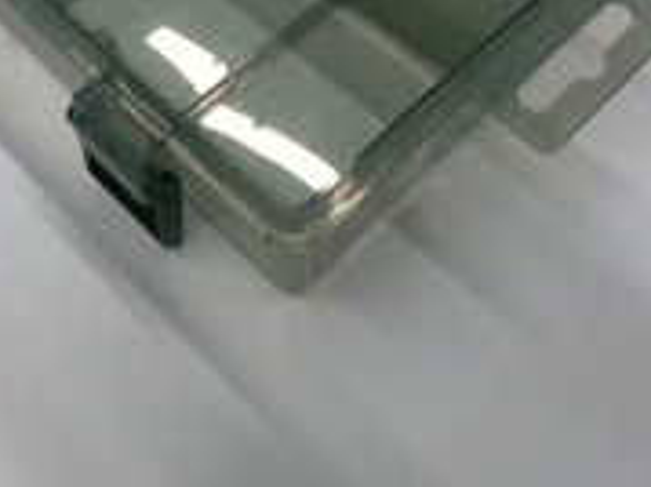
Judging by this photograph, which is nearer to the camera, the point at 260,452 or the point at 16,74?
the point at 260,452

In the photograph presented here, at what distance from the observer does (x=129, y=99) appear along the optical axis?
5.36 inches

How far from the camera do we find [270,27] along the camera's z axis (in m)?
0.187

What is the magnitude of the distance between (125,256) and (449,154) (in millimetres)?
73

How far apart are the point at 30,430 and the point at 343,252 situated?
0.070m

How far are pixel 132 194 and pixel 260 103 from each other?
0.040 m

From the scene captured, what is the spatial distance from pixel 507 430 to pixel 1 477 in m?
0.094

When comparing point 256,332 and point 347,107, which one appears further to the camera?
point 347,107

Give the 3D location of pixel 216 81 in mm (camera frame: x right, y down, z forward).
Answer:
(-25, -38, 180)

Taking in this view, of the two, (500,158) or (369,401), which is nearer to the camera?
(369,401)

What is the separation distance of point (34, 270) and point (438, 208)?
0.086 metres

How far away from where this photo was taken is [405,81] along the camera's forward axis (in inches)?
7.15

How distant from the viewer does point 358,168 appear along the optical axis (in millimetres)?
128

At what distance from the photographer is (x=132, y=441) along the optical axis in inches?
5.81

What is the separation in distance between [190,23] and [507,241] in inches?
3.53

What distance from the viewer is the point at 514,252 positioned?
166 mm

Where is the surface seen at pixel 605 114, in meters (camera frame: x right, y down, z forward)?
(0.062, -0.029, 0.181)

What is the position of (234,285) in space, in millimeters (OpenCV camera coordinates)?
(-19, 8, 161)

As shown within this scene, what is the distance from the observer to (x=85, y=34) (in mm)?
135

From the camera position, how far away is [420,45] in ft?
0.584

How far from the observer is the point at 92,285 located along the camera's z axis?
160 millimetres
